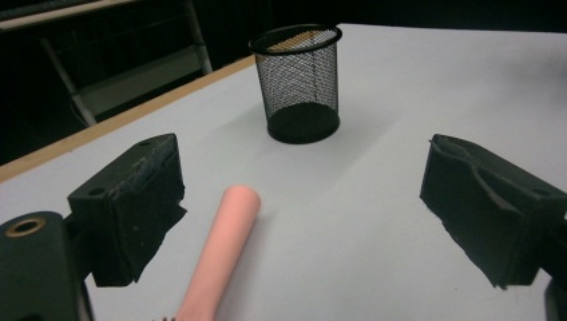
How far does the camera sit from the cup? Roughly is fine.
Answer:
27 cm
Estimate how far from the lens the spot at column 527, row 245 is. Roughly is fine.
Answer:
6 cm
